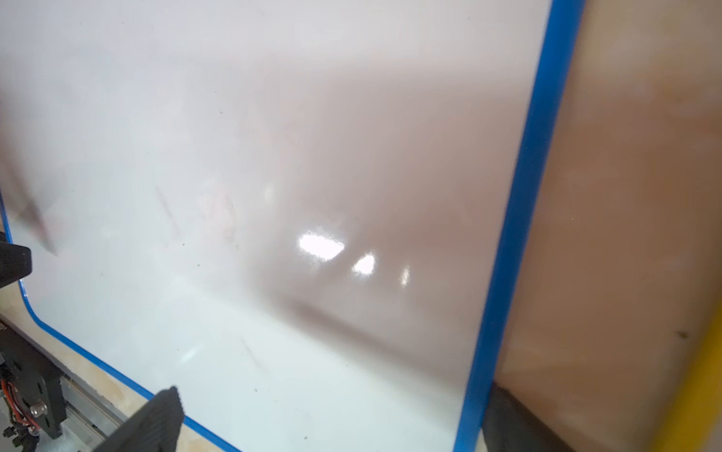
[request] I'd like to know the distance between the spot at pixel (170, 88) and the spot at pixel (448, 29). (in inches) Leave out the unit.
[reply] 3.8
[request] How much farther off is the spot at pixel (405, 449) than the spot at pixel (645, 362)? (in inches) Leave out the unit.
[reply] 1.2
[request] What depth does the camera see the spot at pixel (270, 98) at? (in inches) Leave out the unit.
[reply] 3.9
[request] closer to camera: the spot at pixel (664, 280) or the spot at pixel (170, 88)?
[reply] spot at pixel (664, 280)
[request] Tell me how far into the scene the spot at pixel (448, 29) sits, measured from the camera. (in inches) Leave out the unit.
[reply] 3.1
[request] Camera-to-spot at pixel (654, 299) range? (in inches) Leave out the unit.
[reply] 3.2
